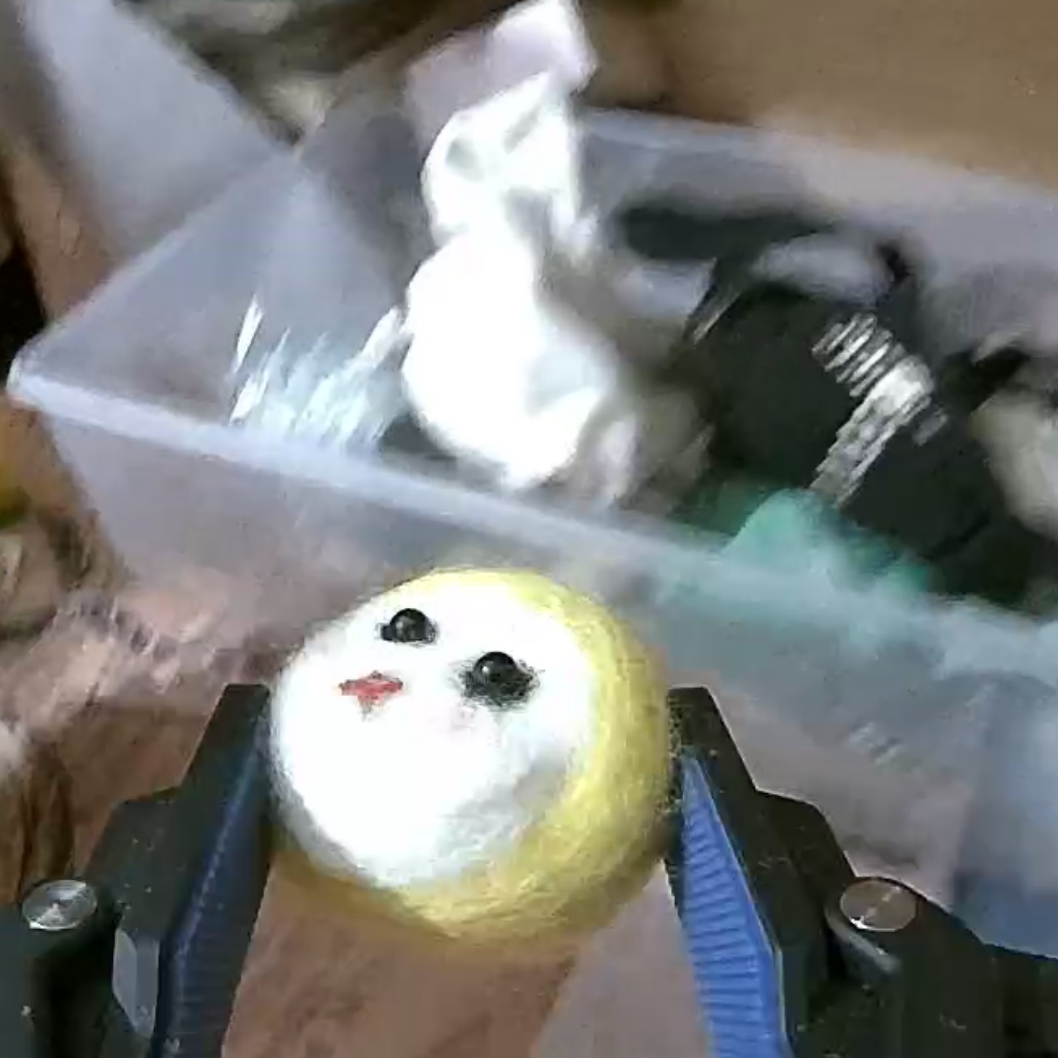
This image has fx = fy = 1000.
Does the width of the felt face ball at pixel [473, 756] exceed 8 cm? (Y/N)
N
